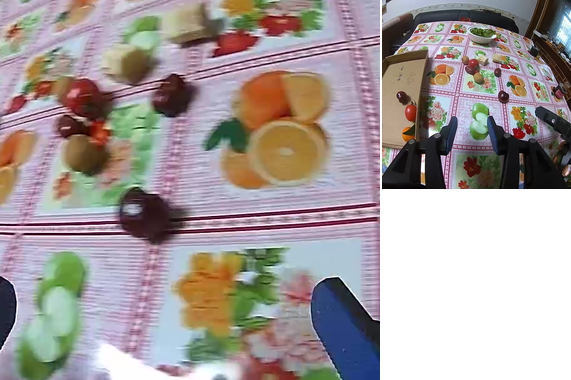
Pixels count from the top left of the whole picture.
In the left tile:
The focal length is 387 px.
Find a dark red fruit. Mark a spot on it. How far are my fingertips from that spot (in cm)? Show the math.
Where the fingertips would meet: pixel (164, 278), depth ≈ 12.9 cm
Dark red fruit: pixel (145, 212), depth ≈ 20.4 cm
Ahead = object depth - fingertip depth = 20.4 - 12.9 = 7.5 cm
Right of the fingertips ≈ -0.9 cm
Down from the fingertips ≈ -1.5 cm
Distance = √(ahead² + right² + down²) = √(7.5² + (-0.9)² + (-1.5)²) = 7.7 cm
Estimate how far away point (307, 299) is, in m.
0.155
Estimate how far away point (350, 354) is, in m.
0.081
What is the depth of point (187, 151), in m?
0.241
